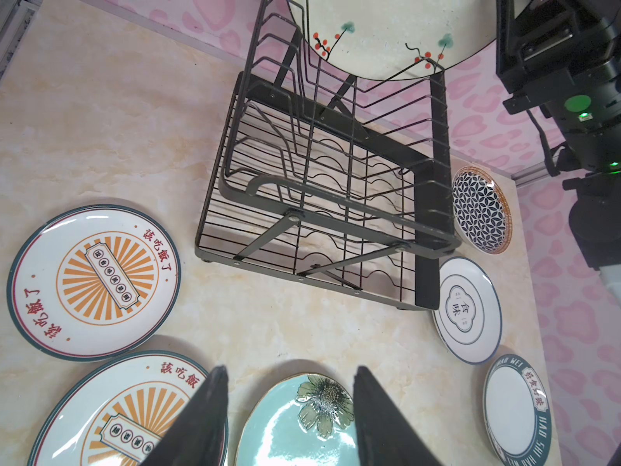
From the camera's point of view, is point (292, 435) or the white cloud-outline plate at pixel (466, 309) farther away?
white cloud-outline plate at pixel (466, 309)
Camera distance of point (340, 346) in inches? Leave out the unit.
17.3
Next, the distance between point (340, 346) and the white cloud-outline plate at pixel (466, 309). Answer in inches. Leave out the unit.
12.4
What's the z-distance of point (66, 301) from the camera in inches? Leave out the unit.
11.4
